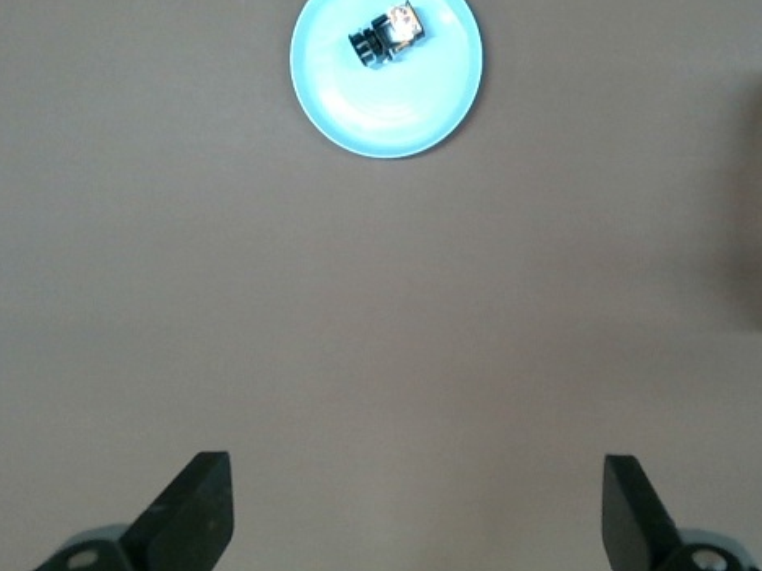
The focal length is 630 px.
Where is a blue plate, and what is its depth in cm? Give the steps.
Pixel: (393, 109)
Endpoints: (290, 58), (481, 58)
Size in pixels = 481 - 290 = 191 px
Real size ≈ 18.3 cm
Depth = focal length · real size / size in pixels = 630 · 18.3 / 191 = 60.4 cm
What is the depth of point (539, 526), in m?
0.672
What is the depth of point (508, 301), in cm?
64.2
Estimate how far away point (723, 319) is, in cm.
63.3
